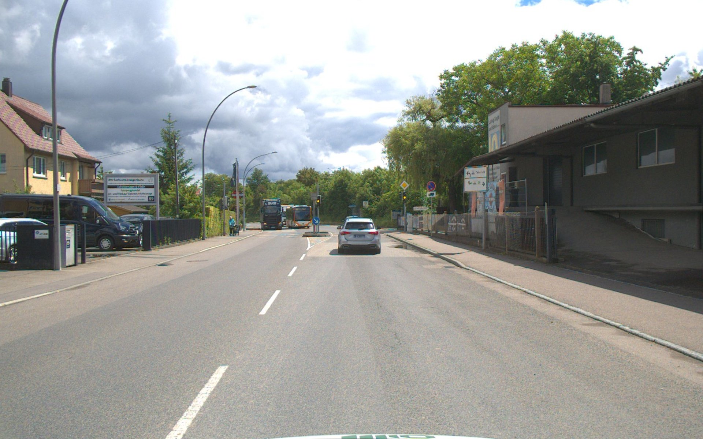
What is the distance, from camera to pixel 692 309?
9.20 metres

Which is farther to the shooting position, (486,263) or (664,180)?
(664,180)

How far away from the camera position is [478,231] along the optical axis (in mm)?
25997

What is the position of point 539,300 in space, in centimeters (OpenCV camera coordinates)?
(349, 155, 1131)

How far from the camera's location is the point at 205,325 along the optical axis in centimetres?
851

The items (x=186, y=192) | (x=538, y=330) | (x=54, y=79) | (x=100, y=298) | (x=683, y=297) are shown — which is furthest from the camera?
(x=186, y=192)

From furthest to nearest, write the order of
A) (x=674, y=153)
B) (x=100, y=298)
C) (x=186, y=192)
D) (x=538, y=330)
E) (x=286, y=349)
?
1. (x=186, y=192)
2. (x=674, y=153)
3. (x=100, y=298)
4. (x=538, y=330)
5. (x=286, y=349)

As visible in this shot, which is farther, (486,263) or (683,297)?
(486,263)

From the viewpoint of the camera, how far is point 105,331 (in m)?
8.25

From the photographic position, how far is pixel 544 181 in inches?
1276

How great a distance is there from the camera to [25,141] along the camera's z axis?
138 feet

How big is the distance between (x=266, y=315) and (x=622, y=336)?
522cm

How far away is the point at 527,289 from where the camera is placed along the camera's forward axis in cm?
1276

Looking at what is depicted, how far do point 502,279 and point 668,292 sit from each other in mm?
4419

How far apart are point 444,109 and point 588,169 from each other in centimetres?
2881

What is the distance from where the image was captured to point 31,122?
4615 cm

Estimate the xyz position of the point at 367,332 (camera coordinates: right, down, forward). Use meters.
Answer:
(0.13, 1.50, 7.95)

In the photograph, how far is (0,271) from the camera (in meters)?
17.5

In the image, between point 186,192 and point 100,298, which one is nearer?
point 100,298

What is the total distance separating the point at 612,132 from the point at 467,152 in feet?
102

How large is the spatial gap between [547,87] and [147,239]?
37.3 meters

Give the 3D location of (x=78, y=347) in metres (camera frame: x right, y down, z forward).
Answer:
(-3.41, 1.54, 7.23)

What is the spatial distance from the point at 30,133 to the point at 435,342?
46.0m
